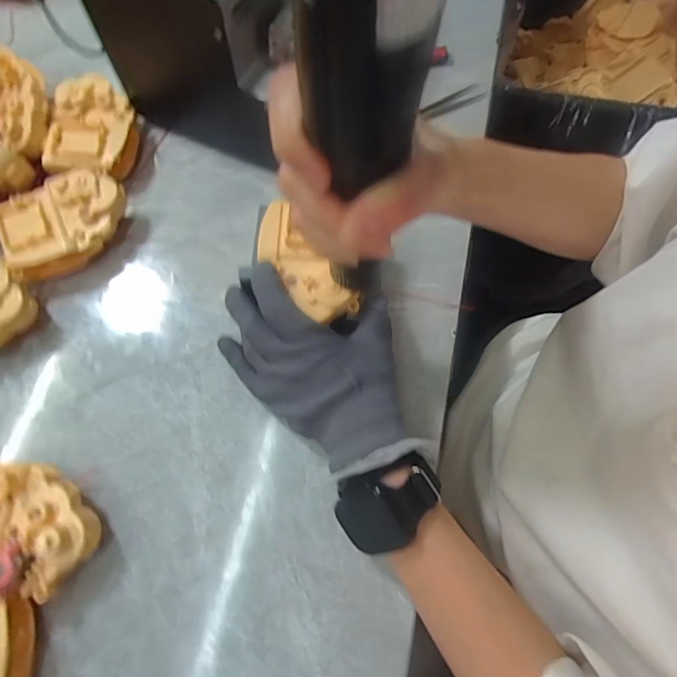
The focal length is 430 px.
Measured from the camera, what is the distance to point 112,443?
317 millimetres

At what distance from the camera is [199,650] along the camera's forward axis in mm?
270

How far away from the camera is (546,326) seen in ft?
1.398

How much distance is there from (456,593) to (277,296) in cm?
20.6

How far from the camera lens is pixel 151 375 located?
0.337 meters

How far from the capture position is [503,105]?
1.807ft

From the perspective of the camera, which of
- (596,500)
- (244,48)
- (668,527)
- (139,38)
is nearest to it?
(668,527)

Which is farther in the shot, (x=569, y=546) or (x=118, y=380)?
(x=118, y=380)

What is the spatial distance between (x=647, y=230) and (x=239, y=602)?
35.7cm

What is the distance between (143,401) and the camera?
329 millimetres

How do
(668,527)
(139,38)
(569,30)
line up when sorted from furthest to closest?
(569,30) > (139,38) > (668,527)

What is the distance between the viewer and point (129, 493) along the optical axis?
30.5 centimetres

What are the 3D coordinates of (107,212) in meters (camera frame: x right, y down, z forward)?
(-0.188, -0.103, 0.353)

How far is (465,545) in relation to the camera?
0.260 m

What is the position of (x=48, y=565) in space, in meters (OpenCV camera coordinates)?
(-0.174, 0.136, 0.260)

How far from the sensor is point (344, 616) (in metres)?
0.282

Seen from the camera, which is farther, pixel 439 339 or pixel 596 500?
pixel 439 339

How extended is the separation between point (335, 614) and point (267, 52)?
0.419m

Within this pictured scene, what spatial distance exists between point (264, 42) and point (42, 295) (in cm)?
27.3

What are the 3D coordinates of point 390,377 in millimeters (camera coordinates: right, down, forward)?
(35, 26, 289)

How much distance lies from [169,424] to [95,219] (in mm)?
177

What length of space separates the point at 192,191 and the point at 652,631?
1.409ft

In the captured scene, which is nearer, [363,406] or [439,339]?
[363,406]
